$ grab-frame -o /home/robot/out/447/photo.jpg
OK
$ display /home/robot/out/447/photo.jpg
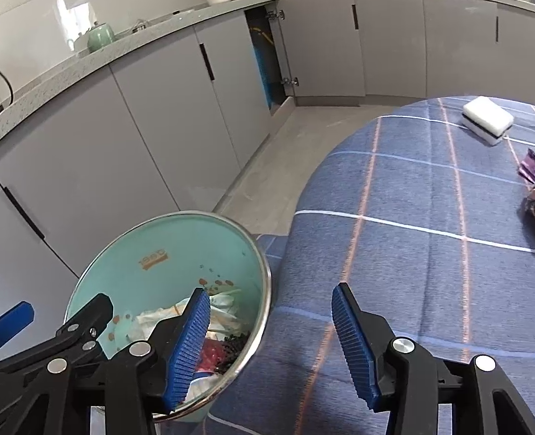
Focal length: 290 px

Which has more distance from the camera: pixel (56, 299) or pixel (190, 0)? pixel (190, 0)
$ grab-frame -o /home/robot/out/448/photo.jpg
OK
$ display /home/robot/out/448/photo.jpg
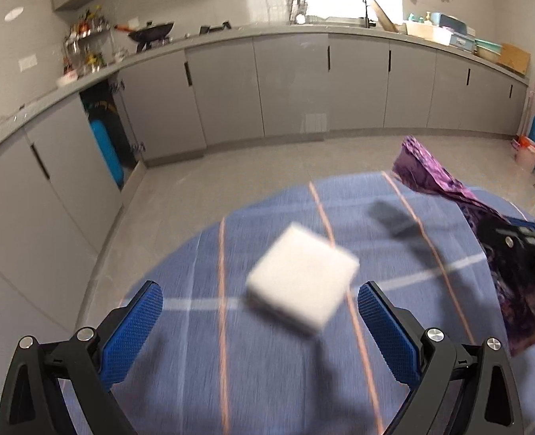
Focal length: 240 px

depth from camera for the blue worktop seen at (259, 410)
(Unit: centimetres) approx. 11.3 centimeters
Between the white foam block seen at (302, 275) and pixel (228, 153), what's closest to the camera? the white foam block seen at (302, 275)
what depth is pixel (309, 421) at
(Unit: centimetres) approx. 10.6 centimeters
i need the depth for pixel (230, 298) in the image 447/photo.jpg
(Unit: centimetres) approx. 35.2 centimeters
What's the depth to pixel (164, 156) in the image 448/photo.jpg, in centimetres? approx. 150.8 centimeters
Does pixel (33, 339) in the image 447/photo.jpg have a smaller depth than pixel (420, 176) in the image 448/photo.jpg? no
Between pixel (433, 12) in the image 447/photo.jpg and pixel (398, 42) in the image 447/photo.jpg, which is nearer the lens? pixel (433, 12) in the image 447/photo.jpg
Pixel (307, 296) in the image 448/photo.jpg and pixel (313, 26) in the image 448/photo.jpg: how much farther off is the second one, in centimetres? approx. 89.2 centimeters
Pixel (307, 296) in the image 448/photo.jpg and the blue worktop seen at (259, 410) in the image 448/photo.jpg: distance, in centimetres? approx. 7.9 centimeters
